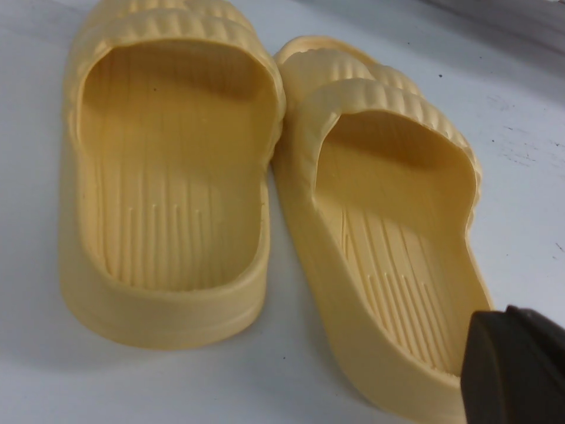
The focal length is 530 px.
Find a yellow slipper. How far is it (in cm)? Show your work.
Pixel: (389, 235)
Edge pixels: (292, 238), (471, 222)
Span in pixels = √((471 - 292)² + (238 - 222)²) = 180 px
Physical span ≈ 9.3 cm
Depth = focal length × physical span / span in pixels = 530 × 9.3 / 180 = 27.4 cm
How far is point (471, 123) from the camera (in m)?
0.404
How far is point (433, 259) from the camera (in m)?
0.265
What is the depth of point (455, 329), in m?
0.237
